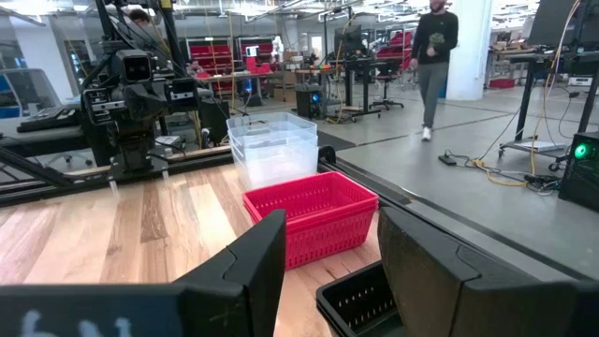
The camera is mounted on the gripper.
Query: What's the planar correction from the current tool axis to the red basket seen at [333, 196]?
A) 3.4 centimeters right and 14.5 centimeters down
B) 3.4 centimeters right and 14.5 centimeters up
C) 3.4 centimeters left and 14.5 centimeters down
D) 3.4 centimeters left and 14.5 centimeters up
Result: A
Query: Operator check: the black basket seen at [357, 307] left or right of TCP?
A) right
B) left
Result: A
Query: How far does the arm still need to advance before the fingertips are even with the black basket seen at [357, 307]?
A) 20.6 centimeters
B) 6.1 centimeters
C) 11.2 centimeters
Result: C
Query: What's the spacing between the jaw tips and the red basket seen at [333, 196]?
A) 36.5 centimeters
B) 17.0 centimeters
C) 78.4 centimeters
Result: A
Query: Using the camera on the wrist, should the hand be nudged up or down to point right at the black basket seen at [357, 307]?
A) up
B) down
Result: B
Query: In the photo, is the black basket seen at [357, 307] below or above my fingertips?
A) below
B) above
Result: A
